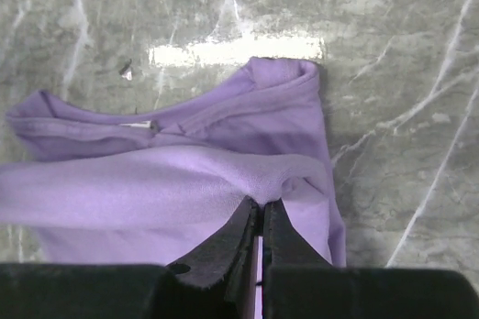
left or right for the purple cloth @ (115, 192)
left
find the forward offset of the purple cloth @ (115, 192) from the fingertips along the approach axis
30 mm
